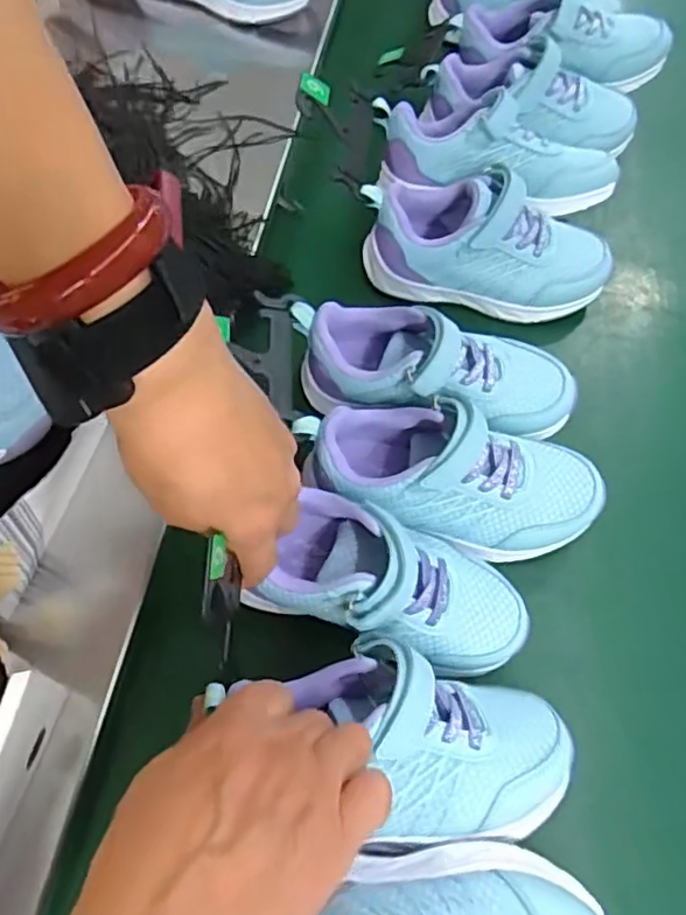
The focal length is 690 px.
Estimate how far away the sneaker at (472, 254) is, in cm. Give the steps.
Edge pixels: (376, 216), (612, 267)
Real size across the view ≈ 17.3 cm
Size in the image = √((612 − 376)² + (267 − 216)²) = 241 px
Distance from the camera = focal length × real size ÷ size in the image = 690 × 17.3 ÷ 241 = 49.5 cm
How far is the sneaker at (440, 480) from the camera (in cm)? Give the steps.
Edge pixels: (326, 414), (589, 528)
Real size across the view ≈ 17.0 cm
Size in the image = √((589 − 326)² + (528 − 414)²) = 287 px
Distance from the camera = focal length × real size ÷ size in the image = 690 × 17.0 ÷ 287 = 40.9 cm
